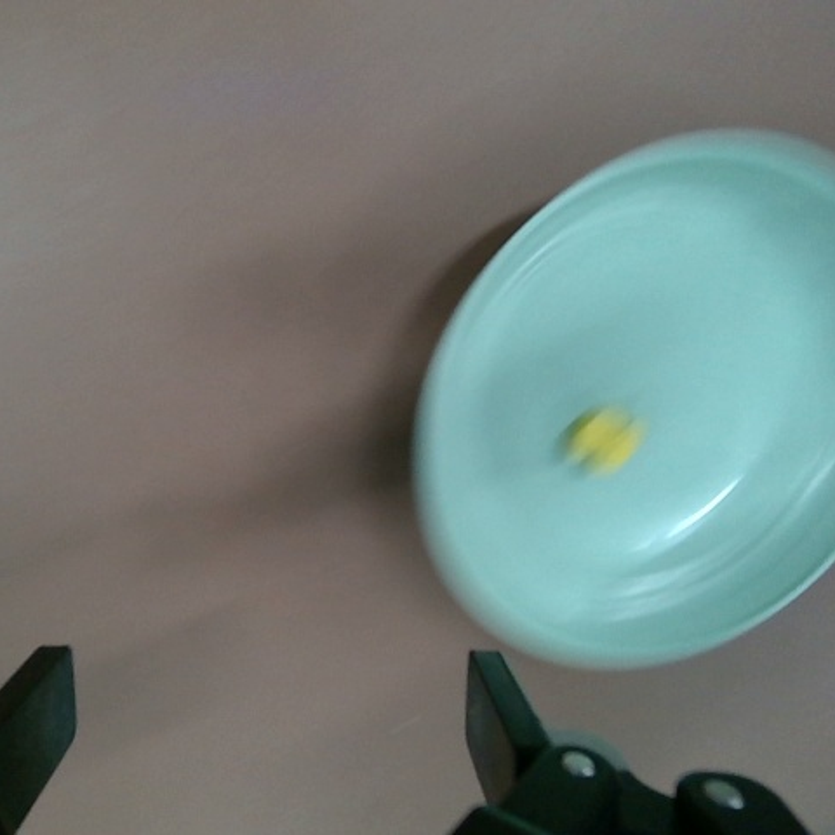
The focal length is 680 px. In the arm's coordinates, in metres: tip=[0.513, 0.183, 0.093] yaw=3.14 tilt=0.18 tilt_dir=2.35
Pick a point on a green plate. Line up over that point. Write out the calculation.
Green plate: at (665, 400)
Where the gripper would land: (257, 514)
Gap right in the picture ≈ 0.162 m
Gap up in the picture ≈ 0.040 m
Picture right, in the arm's axes = (cos(yaw), sin(yaw)) = (cos(3.14), sin(3.14)) = (-1.000, 0.002)
Picture up, in the arm's axes = (-sin(yaw), cos(yaw)) = (-0.002, -1.000)
Move = gap right × picture right + gap up × picture up = 0.162 × (-1.000, 0.002) + 0.040 × (-0.002, -1.000) = (-0.162, -0.040) m
Target = tip + move = (0.513, 0.183) + (-0.162, -0.040) = (0.351, 0.143) m
Length of the move = √((-0.162)² + (-0.040)²) = 0.167 m
Lined up before moving (within 0.02 m)? 0.167 ≥ 0.02, so no
